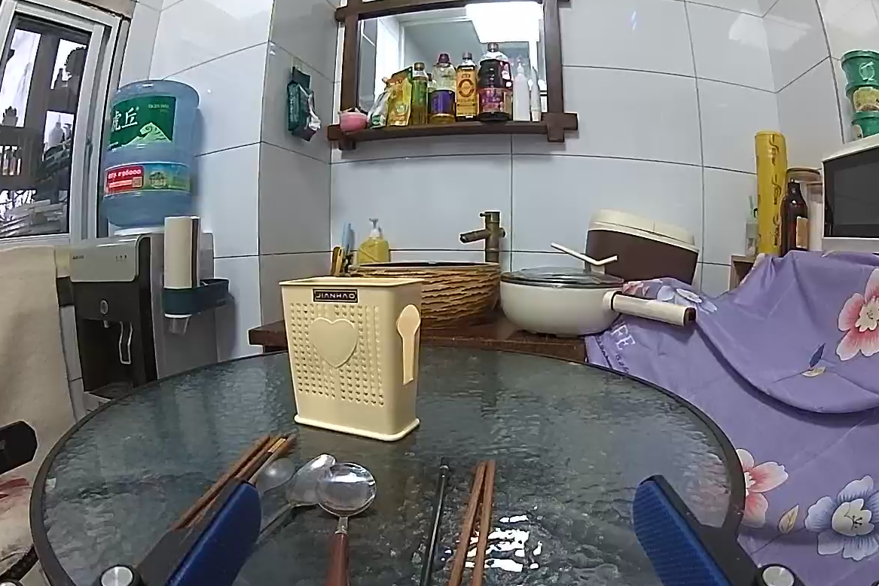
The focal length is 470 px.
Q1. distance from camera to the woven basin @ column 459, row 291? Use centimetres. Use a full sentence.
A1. The woven basin @ column 459, row 291 is at a depth of 103.7 cm.

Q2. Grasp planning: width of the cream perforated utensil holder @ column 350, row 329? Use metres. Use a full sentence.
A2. The cream perforated utensil holder @ column 350, row 329 is approximately 0.140 m in width.

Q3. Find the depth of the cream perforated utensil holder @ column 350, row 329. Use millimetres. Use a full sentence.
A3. Along the camera's viewing axis, the cream perforated utensil holder @ column 350, row 329 is 444 mm out.

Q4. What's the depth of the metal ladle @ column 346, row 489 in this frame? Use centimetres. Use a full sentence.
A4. The metal ladle @ column 346, row 489 is at a depth of 32.4 cm.

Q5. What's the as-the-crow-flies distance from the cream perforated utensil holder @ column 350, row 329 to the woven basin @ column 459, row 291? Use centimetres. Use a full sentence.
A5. In the real scene, the cream perforated utensil holder @ column 350, row 329 and the woven basin @ column 459, row 291 are separated by 61.5 cm, point to point.

